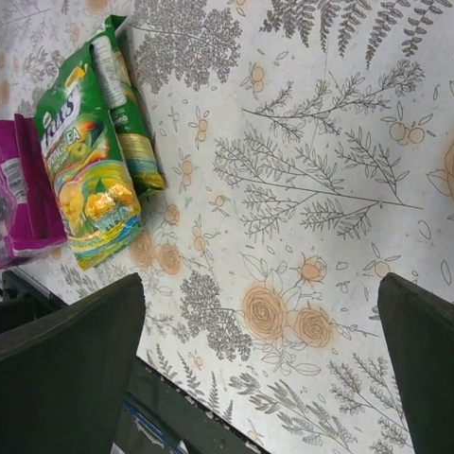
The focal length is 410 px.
Query: Is the purple bag near (12, 210) on the left or right of the gripper as seen in the photo?
Options: right | left
Result: left
